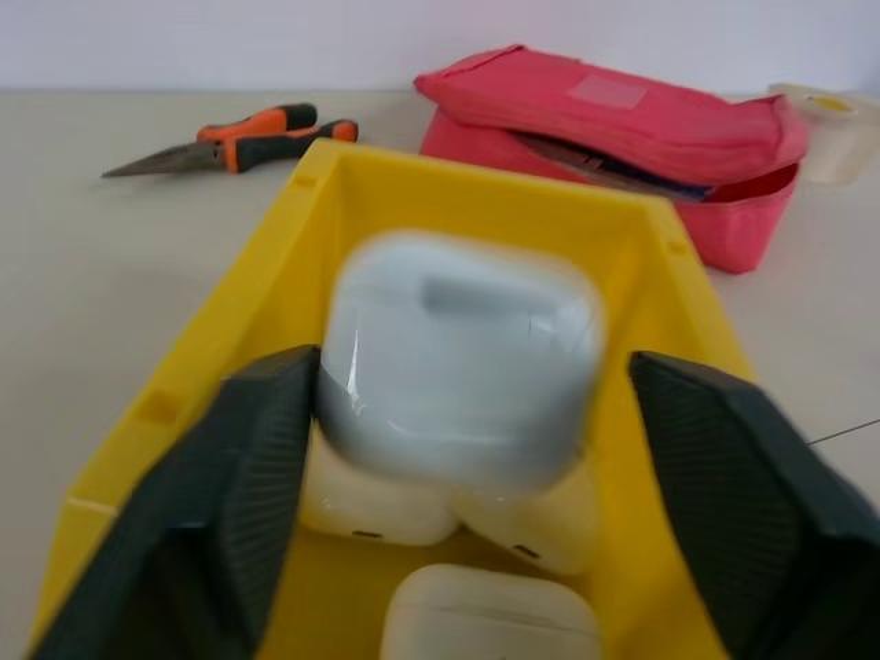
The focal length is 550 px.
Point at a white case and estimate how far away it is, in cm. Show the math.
Position in the image: (450, 612)
Edge pixels: (388, 612), (590, 612)
Size in the image = 590 - 388 = 202 px
Real size ~ 4.6 cm
Depth = focal length * real size / size in the image = 550 * 4.6 / 202 = 12.5 cm
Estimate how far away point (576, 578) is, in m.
0.153
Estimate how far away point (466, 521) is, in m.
0.149
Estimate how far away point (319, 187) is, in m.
0.169
